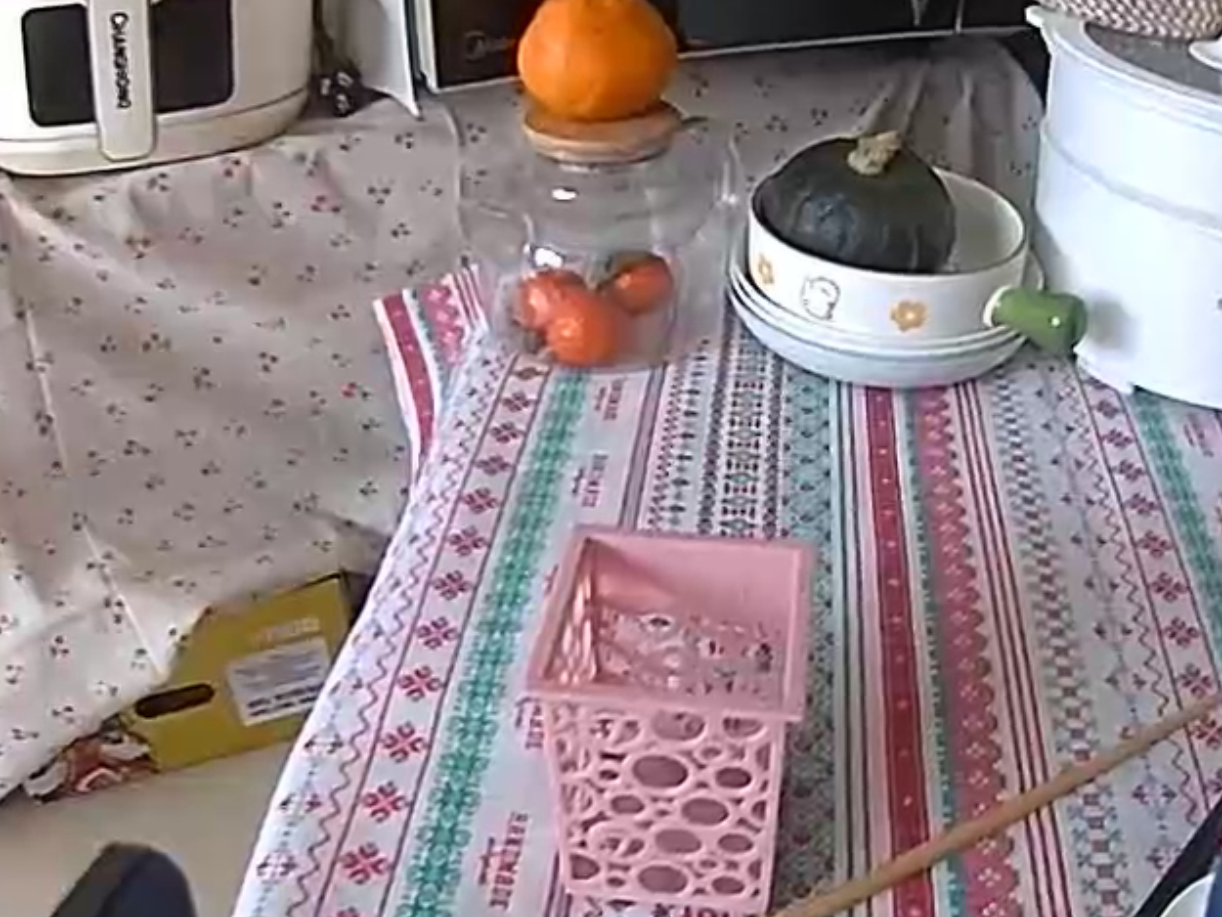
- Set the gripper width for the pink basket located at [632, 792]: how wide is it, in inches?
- 3 in.
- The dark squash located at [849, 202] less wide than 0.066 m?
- No.
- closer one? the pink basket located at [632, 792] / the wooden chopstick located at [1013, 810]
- The pink basket.
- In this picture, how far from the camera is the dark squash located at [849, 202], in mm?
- 590 mm.
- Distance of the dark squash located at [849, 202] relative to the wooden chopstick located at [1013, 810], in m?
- 0.32 m.
